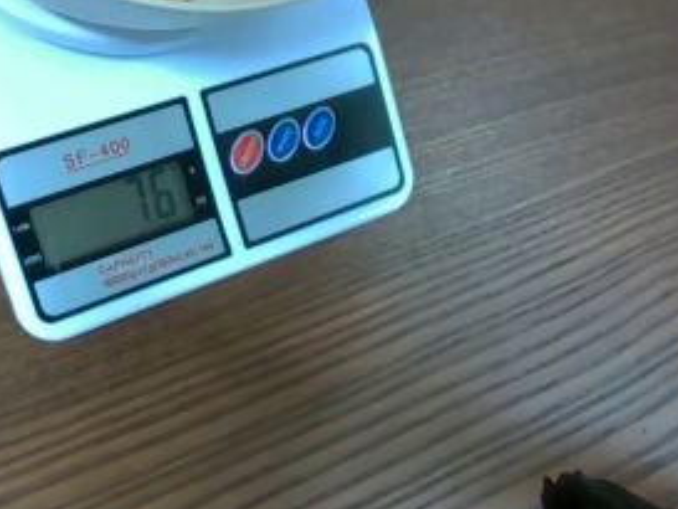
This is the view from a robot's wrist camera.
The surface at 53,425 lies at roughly 0.253 m from the camera.
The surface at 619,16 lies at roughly 0.375 m from the camera.
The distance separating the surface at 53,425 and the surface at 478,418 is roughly 0.164 m.
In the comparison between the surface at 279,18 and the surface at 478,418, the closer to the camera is the surface at 279,18.
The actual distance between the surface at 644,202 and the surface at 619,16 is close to 0.082 m.
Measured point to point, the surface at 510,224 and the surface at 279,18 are 0.130 m apart.
